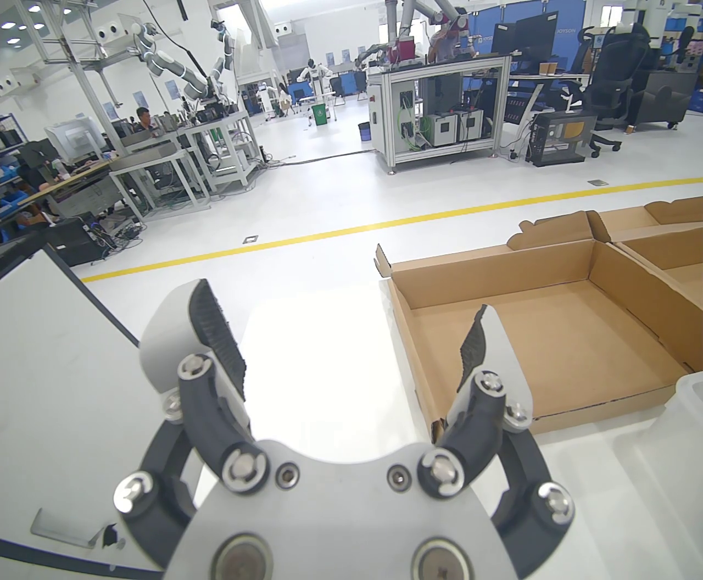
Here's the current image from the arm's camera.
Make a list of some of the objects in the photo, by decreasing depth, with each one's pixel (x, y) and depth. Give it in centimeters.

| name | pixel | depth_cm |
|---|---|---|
| black office chair | [335, 82] | 554.7 |
| green trash bin | [319, 111] | 547.2 |
| black office chair | [360, 76] | 541.3 |
| blue trash bin | [364, 128] | 408.3 |
| metal frame workbench | [230, 169] | 343.0 |
| blue partition panel | [483, 24] | 280.8 |
| black computer monitor | [503, 43] | 243.4 |
| black computer monitor | [534, 36] | 210.4 |
| open cardboard box | [595, 333] | 32.1 |

